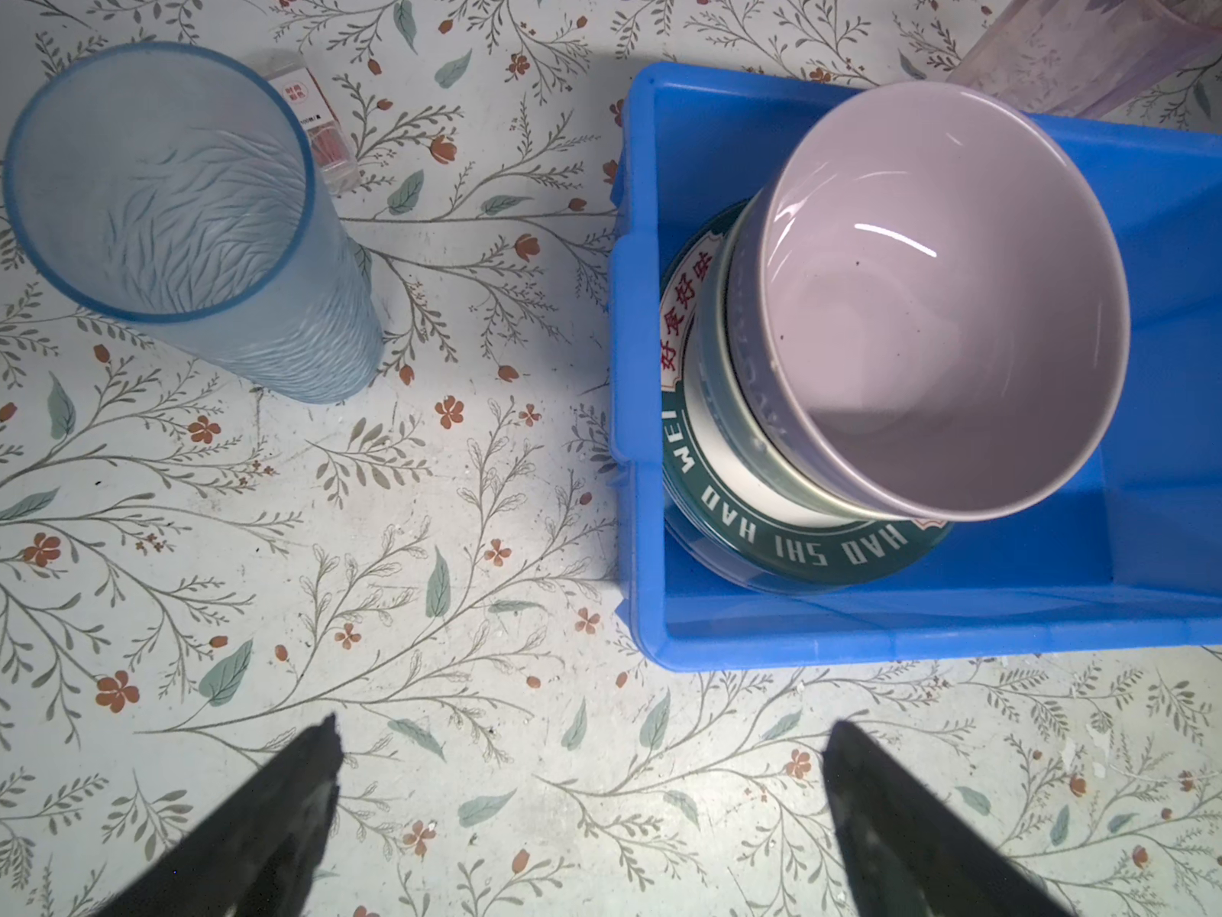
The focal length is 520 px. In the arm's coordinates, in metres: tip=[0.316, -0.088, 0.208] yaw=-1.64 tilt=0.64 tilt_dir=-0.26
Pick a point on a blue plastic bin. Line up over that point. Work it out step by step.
Blue plastic bin: at (1163, 552)
Going straight down, the gripper lands at: (522, 618)
Offset right in the image ≈ 0.389 m
Offset up in the image ≈ 0.030 m
Image right, in the arm's axes = (cos(yaw), sin(yaw)) = (cos(-1.64), sin(-1.64)) = (-0.069, -0.998)
Image up, in the arm's axes = (-sin(yaw), cos(yaw)) = (0.998, -0.069)
Move = offset right * image right + offset up * image up = 0.389 * (-0.069, -0.998) + 0.030 * (0.998, -0.069) = (0.003, -0.390) m
New position = tip + move = (0.316, -0.088) + (0.003, -0.390) = (0.319, -0.478) m
Distance to move = sqrt(0.003^2 + (-0.390)^2) = 0.390 m
Lined up already (within 0.02 m)? 0.390 >= 0.02, so no
